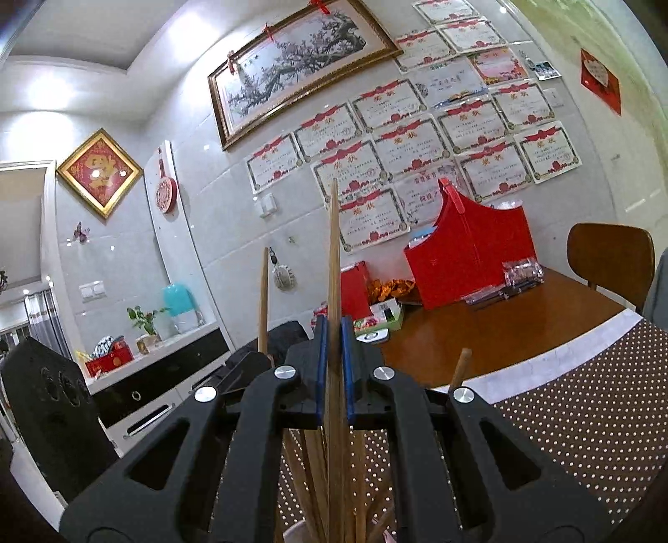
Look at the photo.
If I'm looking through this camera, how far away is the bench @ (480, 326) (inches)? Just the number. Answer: 20.1
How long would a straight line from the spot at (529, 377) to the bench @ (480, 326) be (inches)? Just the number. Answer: 9.8
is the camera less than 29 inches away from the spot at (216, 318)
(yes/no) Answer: No
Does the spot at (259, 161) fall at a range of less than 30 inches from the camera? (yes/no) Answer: No
